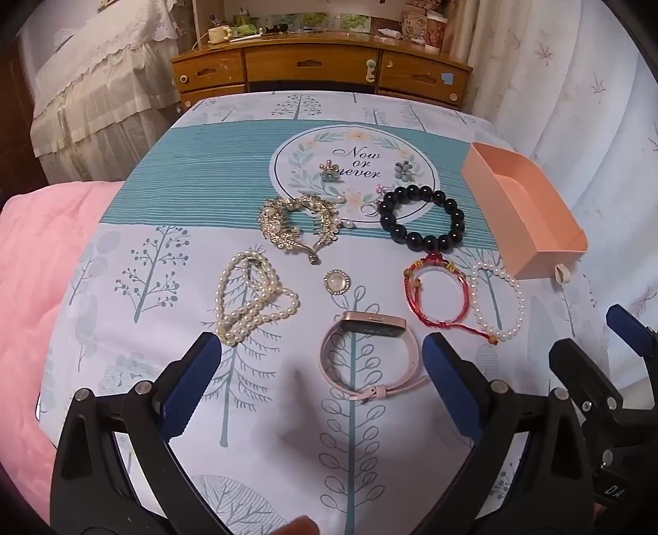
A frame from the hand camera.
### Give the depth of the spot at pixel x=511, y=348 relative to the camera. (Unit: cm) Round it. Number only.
16

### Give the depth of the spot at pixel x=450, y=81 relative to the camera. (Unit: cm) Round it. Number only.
68

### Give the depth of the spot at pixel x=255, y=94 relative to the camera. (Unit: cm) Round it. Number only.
43

